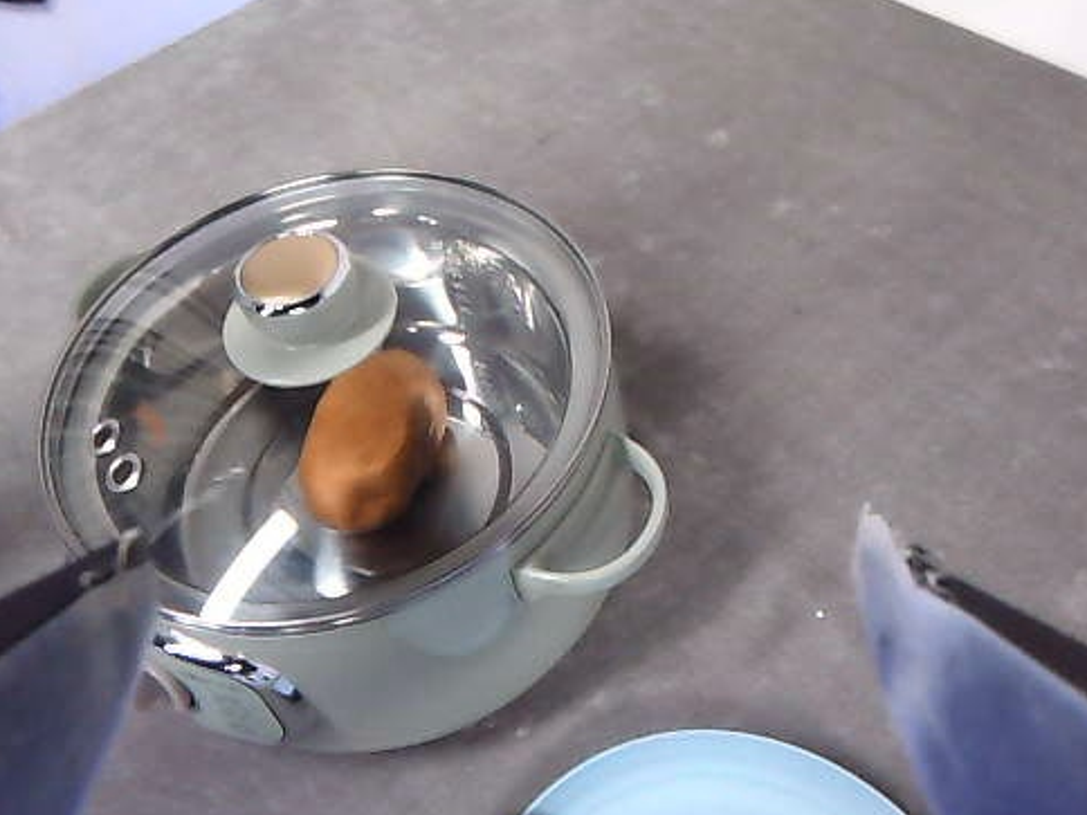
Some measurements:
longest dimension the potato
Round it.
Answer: 9 centimeters.
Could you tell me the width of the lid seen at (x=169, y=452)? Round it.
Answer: 23 centimeters.
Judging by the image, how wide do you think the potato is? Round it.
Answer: 6 centimeters.
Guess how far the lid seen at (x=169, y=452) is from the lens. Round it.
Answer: 47 centimeters.
